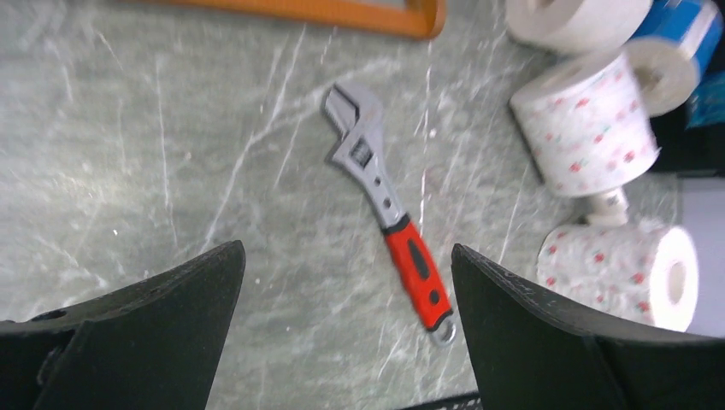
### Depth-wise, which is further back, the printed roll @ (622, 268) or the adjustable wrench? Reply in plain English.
As for the printed roll @ (622, 268) and the adjustable wrench, the farther away is the printed roll.

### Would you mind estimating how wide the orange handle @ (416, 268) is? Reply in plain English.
A grasp on the orange handle @ (416, 268) requires a jaw opening of about 3.4 centimetres.

